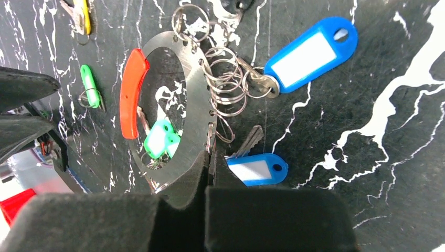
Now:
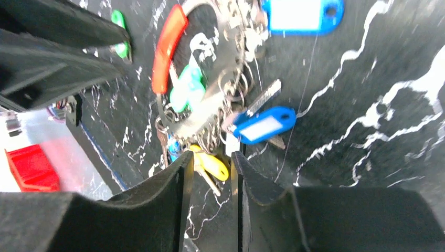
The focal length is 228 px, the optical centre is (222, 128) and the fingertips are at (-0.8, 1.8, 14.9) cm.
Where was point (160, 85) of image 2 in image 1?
[130, 131]
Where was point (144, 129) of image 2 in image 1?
[127, 174]
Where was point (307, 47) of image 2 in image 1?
[260, 99]
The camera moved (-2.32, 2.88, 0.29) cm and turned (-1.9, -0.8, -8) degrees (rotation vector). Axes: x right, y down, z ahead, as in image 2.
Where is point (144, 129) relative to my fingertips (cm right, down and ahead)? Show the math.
Match in image 1: (127, 174)
Lens distortion: small
Corrected for the turn = (127, 174) rotated by (1.9, 0.8, 8) degrees = (126, 153)
Parallax in y = 153 - 129 = 24 px
Pixels from centre = 153 - 128 = 25 px
Depth = (focal length * move down - pixels from centre * move ahead) / parallax = (228 * 2.88 - 25 * 0.29) / 24 = (656.64 - 7.25) / 24 = 649.39 / 24 = 27.1 cm
Right of the camera = (x - centre x) * depth / focal length = (144 - 222) * 27.1 / 228 = -9.3 cm
Down from the camera = (y - centre y) * depth / focal length = (129 - 128) * 27.1 / 228 = 0.1 cm
Offset = (right, down, depth) - fingertips = (-9.3, 0.1, 27.1) - (-0.8, 1.8, 14.9) = (-8.5, -1.7, 12.2) cm
If I closed now, would that point be between the fingertips? no
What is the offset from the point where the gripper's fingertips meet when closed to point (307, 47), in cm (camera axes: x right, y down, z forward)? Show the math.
Match in image 1: (260, 99)
Lens distortion: small
Corrected for the turn = (260, 99) rotated by (1.9, 0.8, 8) degrees = (268, 97)
Parallax in y = 97 - 47 = 50 px
Pixels from centre = 97 - 128 = -31 px
Depth = (focal length * move down - pixels from centre * move ahead) / parallax = (228 * 2.88 - (-31) * 0.29) / 50 = (656.64 - (-8.99)) / 50 = 665.63 / 50 = 13.3 cm
Right of the camera = (x - centre x) * depth / focal length = (307 - 222) * 13.3 / 228 = 5.0 cm
Down from the camera = (y - centre y) * depth / focal length = (47 - 128) * 13.3 / 228 = -4.7 cm
Offset = (right, down, depth) - fingertips = (5.0, -4.7, 13.3) - (-0.8, 1.8, 14.9) = (5.8, -6.5, -1.6) cm
If I closed now, would that point be between the fingertips? no
